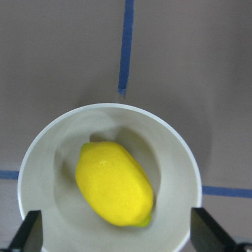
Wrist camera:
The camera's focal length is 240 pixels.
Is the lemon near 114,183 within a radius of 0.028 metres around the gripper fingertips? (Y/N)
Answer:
N
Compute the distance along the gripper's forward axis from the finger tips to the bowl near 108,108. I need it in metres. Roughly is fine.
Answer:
0.04 metres
